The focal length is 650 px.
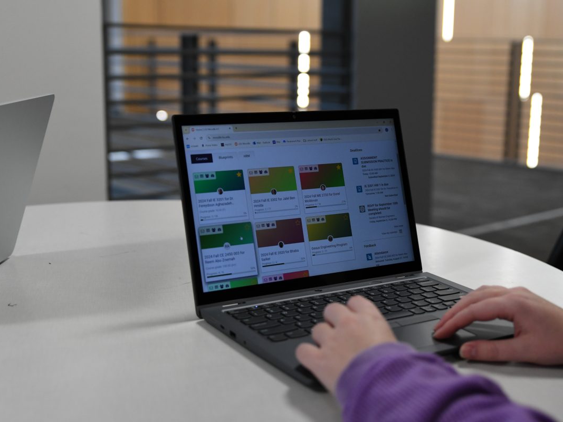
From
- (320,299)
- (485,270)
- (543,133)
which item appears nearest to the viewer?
(320,299)

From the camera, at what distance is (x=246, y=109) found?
4.57m

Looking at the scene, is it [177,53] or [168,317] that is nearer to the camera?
[168,317]

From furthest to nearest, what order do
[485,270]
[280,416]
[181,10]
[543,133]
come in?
[543,133]
[181,10]
[485,270]
[280,416]

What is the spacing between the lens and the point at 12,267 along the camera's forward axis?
939 millimetres

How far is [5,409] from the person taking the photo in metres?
0.54

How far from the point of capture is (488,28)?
5647 mm

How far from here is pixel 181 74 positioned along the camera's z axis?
2.81 meters

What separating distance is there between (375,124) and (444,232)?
39 cm

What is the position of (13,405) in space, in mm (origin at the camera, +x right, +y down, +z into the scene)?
(-222, 162, 545)

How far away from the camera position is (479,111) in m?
5.56

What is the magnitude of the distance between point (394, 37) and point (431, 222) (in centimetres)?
102

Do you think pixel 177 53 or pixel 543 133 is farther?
pixel 543 133

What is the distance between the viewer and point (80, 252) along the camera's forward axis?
3.33 ft

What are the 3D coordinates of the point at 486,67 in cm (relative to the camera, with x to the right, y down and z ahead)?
(173, -121, 549)

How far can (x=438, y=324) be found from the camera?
652 mm

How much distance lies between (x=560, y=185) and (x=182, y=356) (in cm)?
442

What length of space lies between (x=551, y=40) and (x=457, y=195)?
1717 millimetres

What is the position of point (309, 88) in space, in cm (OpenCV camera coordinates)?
(15, -66, 350)

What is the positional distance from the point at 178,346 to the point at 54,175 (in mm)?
1593

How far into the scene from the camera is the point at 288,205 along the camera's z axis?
2.55ft

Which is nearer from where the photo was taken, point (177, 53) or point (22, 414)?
point (22, 414)

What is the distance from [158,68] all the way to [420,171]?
2215 mm
